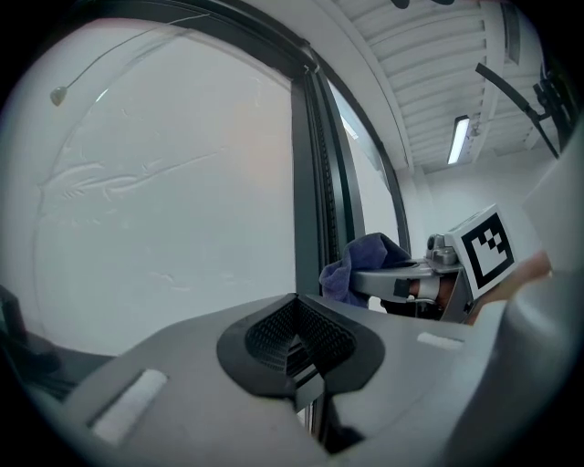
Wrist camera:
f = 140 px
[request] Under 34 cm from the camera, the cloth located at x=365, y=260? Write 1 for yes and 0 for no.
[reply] 1
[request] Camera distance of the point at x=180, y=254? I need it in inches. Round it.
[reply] The depth is 5 in.
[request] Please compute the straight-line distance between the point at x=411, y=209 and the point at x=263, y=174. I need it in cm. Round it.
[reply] Just about 307 cm.
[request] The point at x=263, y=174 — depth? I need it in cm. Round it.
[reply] Roughly 23 cm.
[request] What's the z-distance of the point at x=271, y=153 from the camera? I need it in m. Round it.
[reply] 0.25 m from the camera.
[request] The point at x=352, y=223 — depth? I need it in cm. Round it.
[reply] Its depth is about 23 cm.
